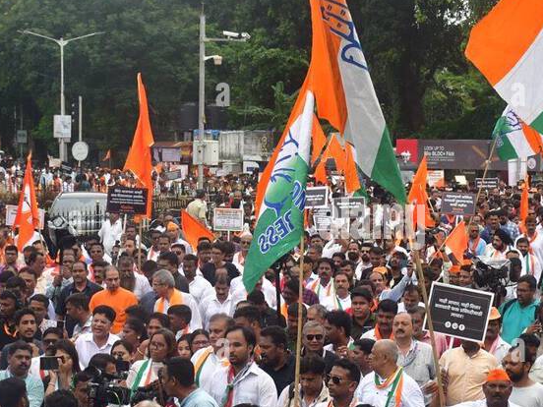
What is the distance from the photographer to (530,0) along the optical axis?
804 centimetres

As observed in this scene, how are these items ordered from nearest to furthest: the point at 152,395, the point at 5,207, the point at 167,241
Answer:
the point at 152,395 → the point at 167,241 → the point at 5,207

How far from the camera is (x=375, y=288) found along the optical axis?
45.9 ft

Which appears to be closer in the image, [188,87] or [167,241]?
[167,241]

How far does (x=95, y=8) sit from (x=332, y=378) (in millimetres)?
58000

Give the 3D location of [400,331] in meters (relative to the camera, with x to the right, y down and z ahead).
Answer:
(0.85, 0.85, 9.76)

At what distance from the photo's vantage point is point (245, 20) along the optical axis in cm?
5873

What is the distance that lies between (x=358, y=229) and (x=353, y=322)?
1270cm

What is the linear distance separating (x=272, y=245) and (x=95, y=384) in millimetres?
1630

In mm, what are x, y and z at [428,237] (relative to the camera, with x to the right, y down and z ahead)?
(2094, 451, 19794)

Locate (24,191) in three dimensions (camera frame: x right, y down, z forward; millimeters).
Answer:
(-3134, -150, 19186)

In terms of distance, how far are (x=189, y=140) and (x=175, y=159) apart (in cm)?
109

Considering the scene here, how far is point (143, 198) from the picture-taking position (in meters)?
20.0

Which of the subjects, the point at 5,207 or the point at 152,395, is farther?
the point at 5,207

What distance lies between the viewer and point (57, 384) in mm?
9021

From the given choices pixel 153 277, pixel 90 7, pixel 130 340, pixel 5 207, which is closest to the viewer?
pixel 130 340

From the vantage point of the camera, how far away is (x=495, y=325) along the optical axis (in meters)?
11.1

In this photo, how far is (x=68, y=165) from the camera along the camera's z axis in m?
73.3

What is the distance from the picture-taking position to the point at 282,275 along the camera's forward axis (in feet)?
49.8

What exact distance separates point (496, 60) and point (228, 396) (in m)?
2.57

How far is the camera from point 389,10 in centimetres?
5558

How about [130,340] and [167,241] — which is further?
[167,241]

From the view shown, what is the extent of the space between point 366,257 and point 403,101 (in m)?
43.7
